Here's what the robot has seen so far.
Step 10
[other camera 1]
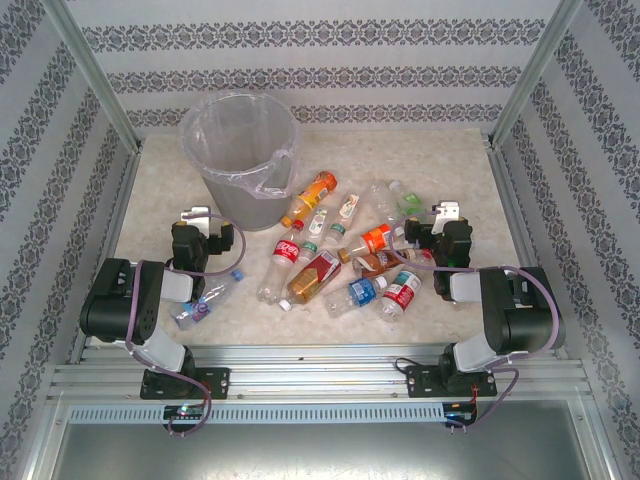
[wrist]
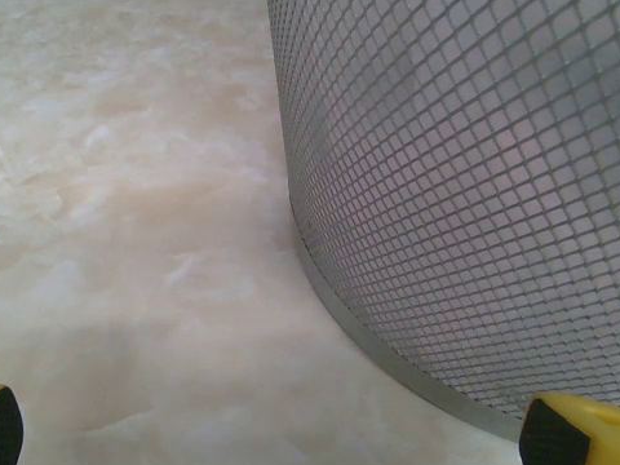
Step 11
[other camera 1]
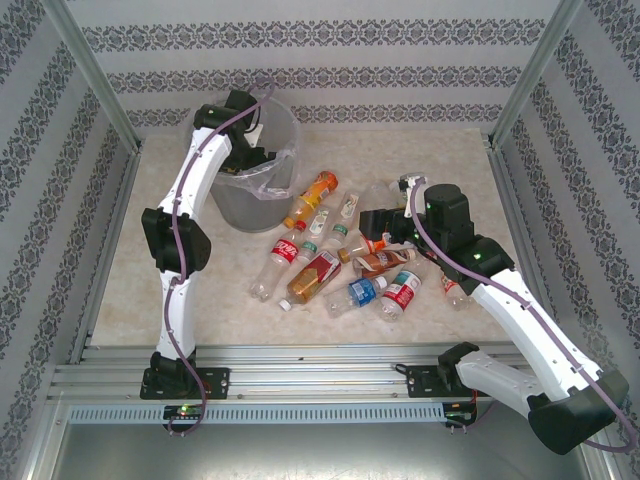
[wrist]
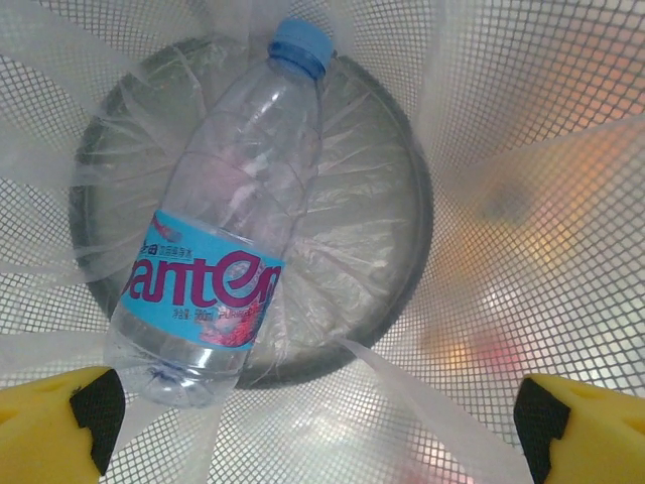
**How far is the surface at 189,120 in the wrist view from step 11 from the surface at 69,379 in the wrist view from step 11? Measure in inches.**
The distance of the surface at 189,120 in the wrist view from step 11 from the surface at 69,379 in the wrist view from step 11 is about 7.2 in.

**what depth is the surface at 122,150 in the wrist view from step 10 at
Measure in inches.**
The estimated depth of the surface at 122,150 in the wrist view from step 10 from the camera is 9.8 in.

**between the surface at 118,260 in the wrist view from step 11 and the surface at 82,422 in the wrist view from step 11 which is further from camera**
Given the surface at 118,260 in the wrist view from step 11 and the surface at 82,422 in the wrist view from step 11, the farther one from the lens is the surface at 118,260 in the wrist view from step 11.

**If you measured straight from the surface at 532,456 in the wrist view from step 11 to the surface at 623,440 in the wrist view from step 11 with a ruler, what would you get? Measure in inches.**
The segment joining the surface at 532,456 in the wrist view from step 11 and the surface at 623,440 in the wrist view from step 11 has a length of 1.2 in.

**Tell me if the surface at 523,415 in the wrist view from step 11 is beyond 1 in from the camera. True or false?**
true

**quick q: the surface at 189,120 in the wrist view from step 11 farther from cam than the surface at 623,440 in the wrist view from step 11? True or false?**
true

